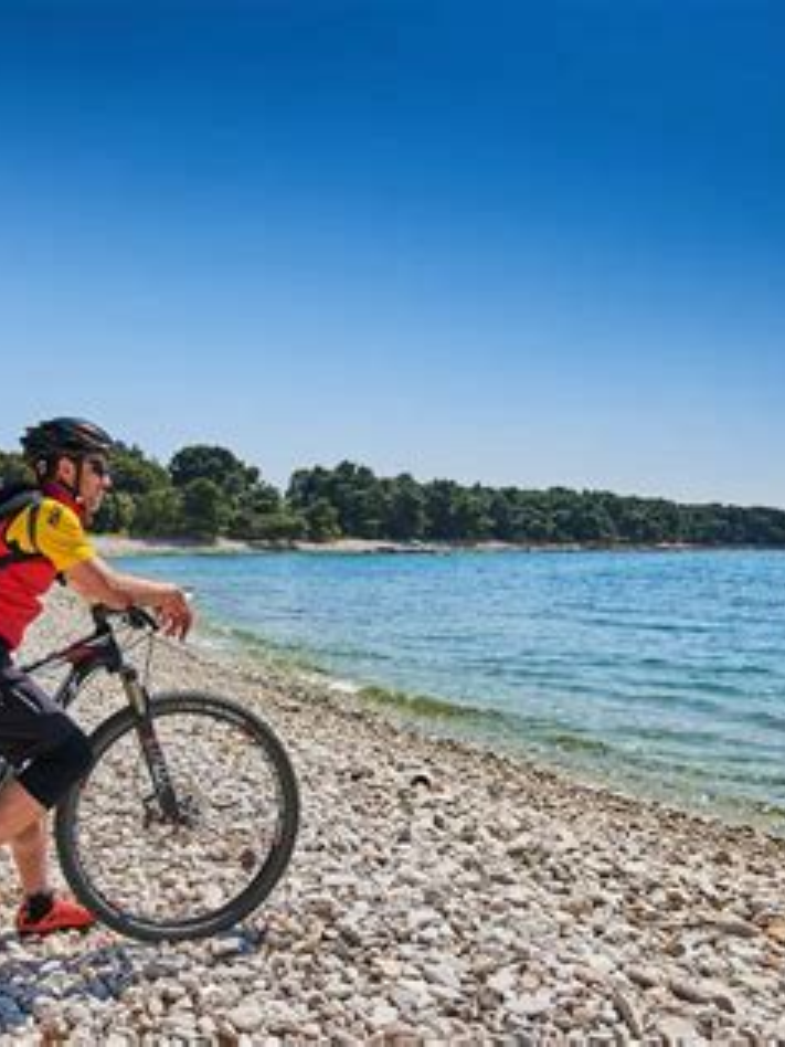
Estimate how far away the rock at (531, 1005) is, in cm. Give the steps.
Edge pixels: (503, 1009), (553, 1000)
Real size ≈ 23.4 cm
Size in pixels = √((553 - 503)² + (1009 - 1000)²) = 51 px
Focal length ≈ 960 px
Depth = focal length · real size / size in pixels = 960 · 23.4 / 51 = 440.5 cm
